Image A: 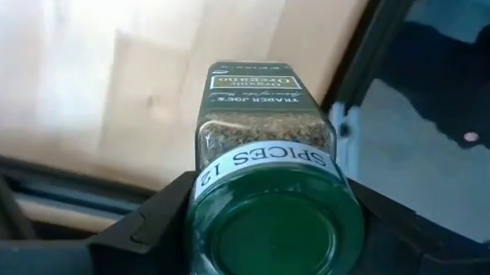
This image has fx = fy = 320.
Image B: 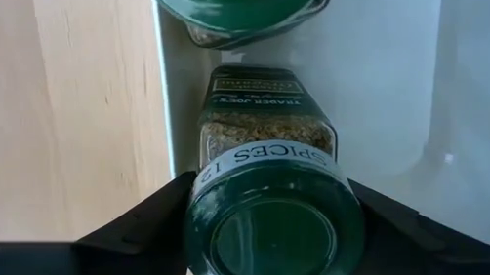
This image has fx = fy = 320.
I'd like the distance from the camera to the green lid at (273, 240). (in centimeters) About 7.1 cm.
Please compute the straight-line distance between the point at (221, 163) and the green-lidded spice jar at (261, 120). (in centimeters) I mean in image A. Around 2.3 cm, point to point.
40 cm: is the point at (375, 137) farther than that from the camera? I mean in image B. no
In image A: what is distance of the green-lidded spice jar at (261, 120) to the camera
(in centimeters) Roughly 9.5 cm from the viewpoint.
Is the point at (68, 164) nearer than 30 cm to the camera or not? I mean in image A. yes
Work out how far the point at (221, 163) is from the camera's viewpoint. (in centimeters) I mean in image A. It's 7.8 cm away.
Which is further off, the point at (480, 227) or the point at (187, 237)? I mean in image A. The point at (480, 227) is farther.
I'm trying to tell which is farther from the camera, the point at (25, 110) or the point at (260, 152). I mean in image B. The point at (25, 110).
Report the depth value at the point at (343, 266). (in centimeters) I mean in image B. Its depth is about 7.5 cm.
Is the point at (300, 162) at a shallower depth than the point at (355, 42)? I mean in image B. yes
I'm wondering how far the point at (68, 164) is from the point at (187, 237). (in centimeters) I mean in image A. I get 19.3 cm.
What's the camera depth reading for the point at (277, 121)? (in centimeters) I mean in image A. Roughly 9.5 cm from the viewpoint.
